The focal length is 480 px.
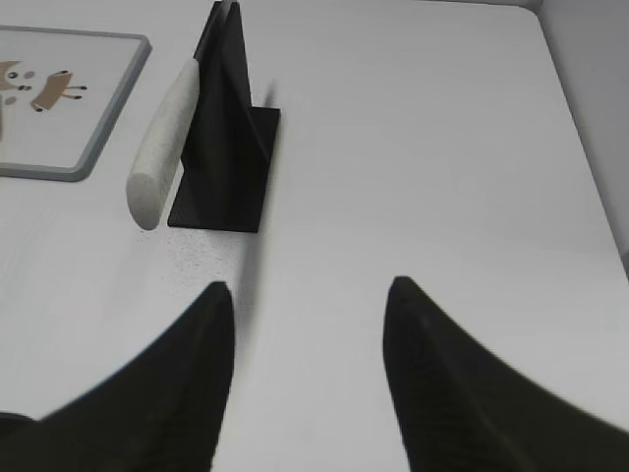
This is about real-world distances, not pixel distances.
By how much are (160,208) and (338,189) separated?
205mm

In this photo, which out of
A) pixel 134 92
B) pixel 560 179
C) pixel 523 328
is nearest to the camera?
pixel 523 328

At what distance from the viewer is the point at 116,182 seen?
1.464ft

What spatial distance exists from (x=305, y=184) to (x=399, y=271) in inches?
4.75

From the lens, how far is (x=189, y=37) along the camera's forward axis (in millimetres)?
577

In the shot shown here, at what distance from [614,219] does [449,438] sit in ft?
1.382

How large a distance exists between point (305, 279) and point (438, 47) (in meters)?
0.343

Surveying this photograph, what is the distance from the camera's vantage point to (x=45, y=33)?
0.571 m

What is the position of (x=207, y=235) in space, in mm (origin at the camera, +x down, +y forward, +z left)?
(15, 411, 93)

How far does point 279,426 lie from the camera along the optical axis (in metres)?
0.322

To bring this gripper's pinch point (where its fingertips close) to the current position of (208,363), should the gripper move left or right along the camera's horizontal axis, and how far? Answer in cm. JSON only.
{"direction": "left", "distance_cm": 2.0}

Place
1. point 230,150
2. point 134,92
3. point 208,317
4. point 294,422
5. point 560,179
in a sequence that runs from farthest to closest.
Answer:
1. point 134,92
2. point 560,179
3. point 230,150
4. point 294,422
5. point 208,317

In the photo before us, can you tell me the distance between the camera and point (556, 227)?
0.417 meters

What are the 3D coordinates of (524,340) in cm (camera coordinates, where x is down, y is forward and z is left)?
(9.0, 35.8, -15.3)

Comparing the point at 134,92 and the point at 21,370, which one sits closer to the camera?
the point at 21,370

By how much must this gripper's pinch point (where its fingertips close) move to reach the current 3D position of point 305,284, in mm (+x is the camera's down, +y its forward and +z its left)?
(28, 262, 8)

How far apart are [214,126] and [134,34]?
29.2 centimetres

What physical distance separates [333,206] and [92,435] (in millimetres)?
371

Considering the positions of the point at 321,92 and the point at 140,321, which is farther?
the point at 321,92

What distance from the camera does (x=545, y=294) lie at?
1.247 ft

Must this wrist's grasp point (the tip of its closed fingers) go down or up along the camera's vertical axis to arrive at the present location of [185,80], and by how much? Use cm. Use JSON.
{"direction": "up", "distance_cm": 11.5}

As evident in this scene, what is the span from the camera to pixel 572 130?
48.7 cm

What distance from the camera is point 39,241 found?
1.335 ft

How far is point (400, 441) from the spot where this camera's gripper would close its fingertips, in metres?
0.236

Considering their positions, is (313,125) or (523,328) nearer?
(523,328)

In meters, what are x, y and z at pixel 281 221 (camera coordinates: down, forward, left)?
(0.003, 0.419, 0.030)

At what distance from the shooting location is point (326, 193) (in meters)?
0.438
